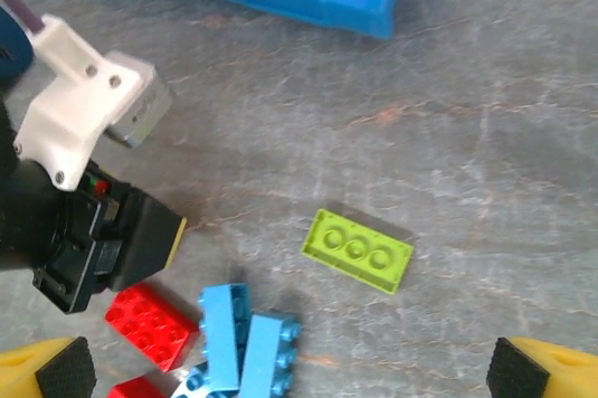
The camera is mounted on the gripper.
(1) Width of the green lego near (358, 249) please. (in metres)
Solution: 0.03 m
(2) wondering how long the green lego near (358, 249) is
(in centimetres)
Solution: 6 cm
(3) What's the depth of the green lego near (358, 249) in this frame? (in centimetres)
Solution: 28 cm
